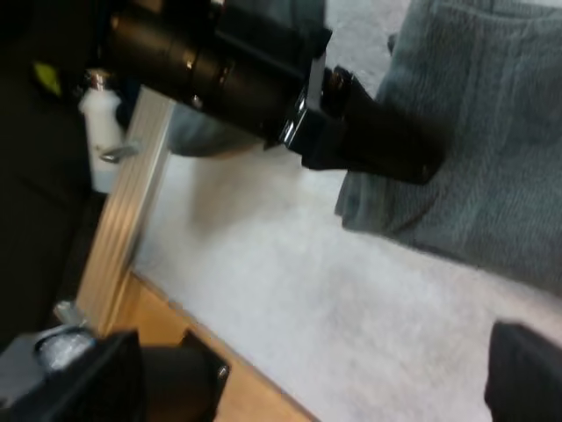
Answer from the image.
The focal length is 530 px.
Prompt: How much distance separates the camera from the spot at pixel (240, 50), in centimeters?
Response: 25.1 centimeters

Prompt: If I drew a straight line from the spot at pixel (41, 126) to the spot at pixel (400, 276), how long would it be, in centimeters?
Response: 104.9 centimeters

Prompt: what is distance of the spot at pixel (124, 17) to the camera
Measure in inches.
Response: 9.7 inches

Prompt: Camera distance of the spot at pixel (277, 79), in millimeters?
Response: 255 millimeters

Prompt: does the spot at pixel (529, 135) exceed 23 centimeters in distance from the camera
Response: yes

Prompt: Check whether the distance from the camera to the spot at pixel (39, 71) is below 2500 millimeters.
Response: yes

